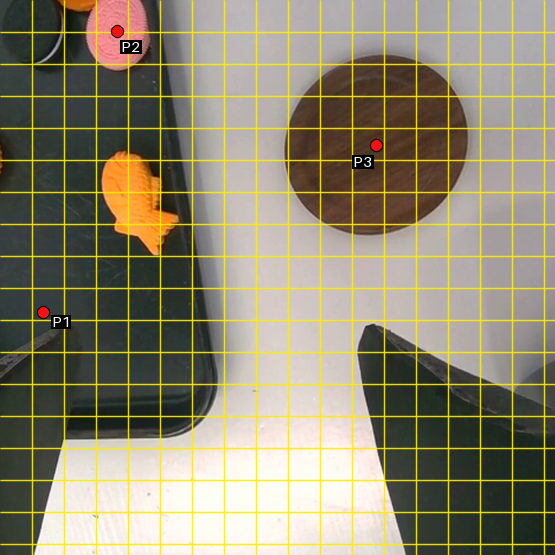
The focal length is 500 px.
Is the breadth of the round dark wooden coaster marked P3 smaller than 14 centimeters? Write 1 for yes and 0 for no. 1
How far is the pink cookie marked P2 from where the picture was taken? Around 29.5 centimeters
